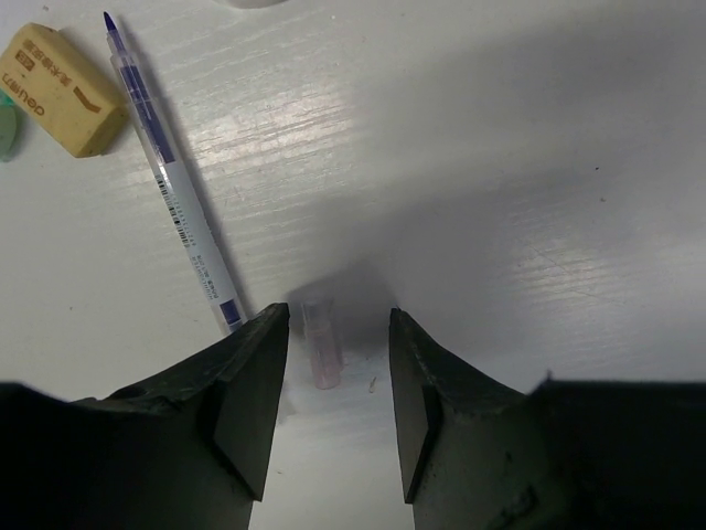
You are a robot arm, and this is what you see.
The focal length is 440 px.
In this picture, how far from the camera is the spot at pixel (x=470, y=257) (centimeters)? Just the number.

14.3

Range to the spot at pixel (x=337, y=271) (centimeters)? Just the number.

14.9

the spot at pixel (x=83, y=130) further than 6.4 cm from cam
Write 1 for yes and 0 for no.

1

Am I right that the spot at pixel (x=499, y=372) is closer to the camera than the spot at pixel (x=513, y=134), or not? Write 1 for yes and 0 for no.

0

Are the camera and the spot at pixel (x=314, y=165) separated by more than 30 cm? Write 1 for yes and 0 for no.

0

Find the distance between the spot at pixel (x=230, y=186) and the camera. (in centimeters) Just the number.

14.2

